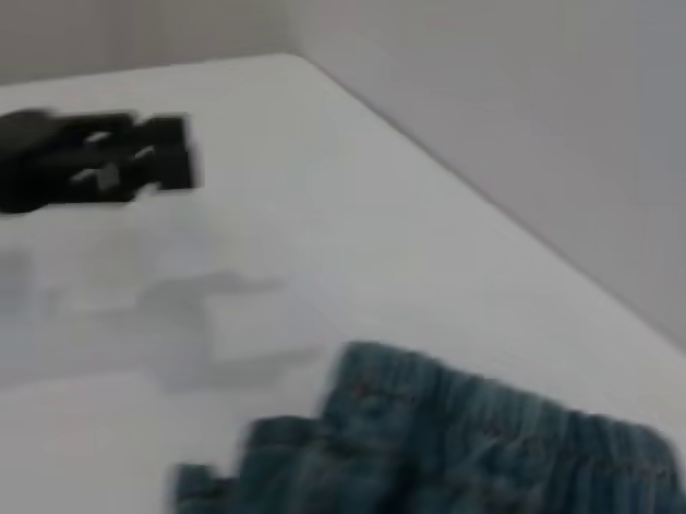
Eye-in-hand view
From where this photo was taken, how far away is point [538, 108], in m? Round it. 0.44 meters.
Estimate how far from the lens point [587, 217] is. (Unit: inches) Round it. 17 inches, roughly.
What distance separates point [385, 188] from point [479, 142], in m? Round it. Looks like 0.08 meters.
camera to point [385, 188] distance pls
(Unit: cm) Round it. Around 52 centimeters.
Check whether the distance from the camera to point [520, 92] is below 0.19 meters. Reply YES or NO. NO
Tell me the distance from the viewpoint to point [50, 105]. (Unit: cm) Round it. Estimated at 59 centimeters.
